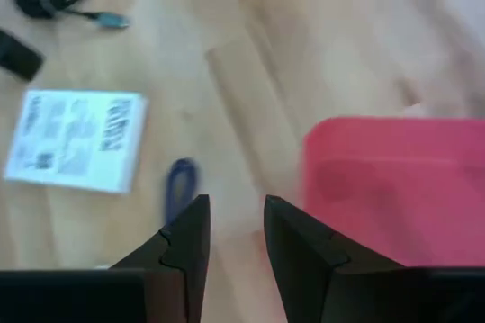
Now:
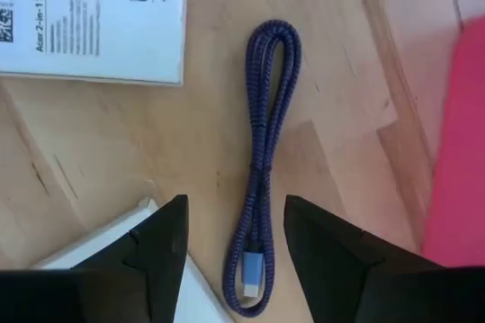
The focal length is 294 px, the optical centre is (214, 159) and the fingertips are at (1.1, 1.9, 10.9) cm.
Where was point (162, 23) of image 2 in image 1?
[113, 161]
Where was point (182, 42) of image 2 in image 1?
[124, 171]
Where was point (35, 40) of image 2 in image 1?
[57, 168]
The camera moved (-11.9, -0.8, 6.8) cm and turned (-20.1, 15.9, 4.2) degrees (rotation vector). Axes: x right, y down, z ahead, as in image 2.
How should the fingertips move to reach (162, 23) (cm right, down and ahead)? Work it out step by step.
Same point in image 1: (113, 161)
Lens distortion: small
Without the rotation = (113, 161) rotated by (20.1, -15.9, -4.2) degrees = (-6, 58)
Shift in x = -6 - 162 = -168 px
Pixels from centre = -6 - 214 = -220 px
Depth = (focal length × move right - pixels from centre × move ahead) / shift = (294 × (-11.9) - (-220) × 6.8) / (-168) = (-3498.6 - (-1496)) / (-168) = -2002.6 / (-168) = 11.9 cm
Right of the camera = (x - centre x) × depth / focal length = (162 - 214) × 11.9 / 294 = -2.1 cm
Down from the camera = (y - centre y) × depth / focal length = (23 - 159) × 11.9 / 294 = -5.5 cm
Offset = (right, down, depth) - fingertips = (-2.1, -5.5, 11.9) - (1.1, 1.9, 10.9) = (-3.2, -7.4, 1.0) cm
If I closed now, would that point be between the fingertips? no
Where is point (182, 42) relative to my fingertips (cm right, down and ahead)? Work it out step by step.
Same point in image 1: (124, 171)
Lens distortion: small
Without the rotation = (124, 171) rotated by (20.1, -15.9, -4.2) degrees = (13, 70)
Shift in x = 13 - 182 = -169 px
Pixels from centre = 13 - 214 = -201 px
Depth = (focal length × move right - pixels from centre × move ahead) / shift = (294 × (-11.9) - (-201) × 6.8) / (-169) = (-3498.6 - (-1366.8)) / (-169) = -2131.8 / (-169) = 12.6 cm
Right of the camera = (x - centre x) × depth / focal length = (182 - 214) × 12.6 / 294 = -1.4 cm
Down from the camera = (y - centre y) × depth / focal length = (42 - 159) × 12.6 / 294 = -5.0 cm
Offset = (right, down, depth) - fingertips = (-1.4, -5.0, 12.6) - (1.1, 1.9, 10.9) = (-2.5, -6.9, 1.7) cm
If I closed now, would that point be between the fingertips? no
